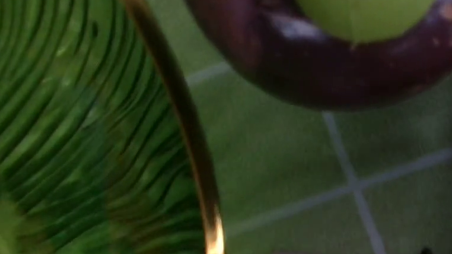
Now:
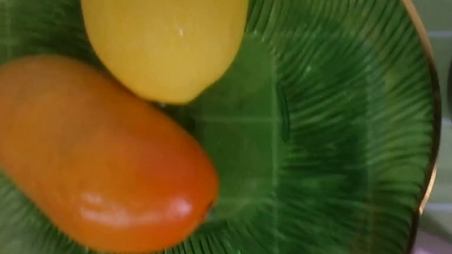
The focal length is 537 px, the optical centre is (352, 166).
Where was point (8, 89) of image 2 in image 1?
out of view
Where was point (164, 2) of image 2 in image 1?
out of view
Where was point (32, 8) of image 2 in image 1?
out of view
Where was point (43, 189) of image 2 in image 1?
out of view
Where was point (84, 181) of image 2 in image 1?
out of view
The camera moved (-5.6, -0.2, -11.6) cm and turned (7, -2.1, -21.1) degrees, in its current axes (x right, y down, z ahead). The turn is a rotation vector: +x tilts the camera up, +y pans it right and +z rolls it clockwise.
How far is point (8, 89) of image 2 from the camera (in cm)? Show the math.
Match in image 1: out of view, so can't triangulate
Estimated depth ≈ 20.5 cm
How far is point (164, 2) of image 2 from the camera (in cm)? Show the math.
Match in image 1: out of view, so can't triangulate
Estimated depth ≈ 18.3 cm
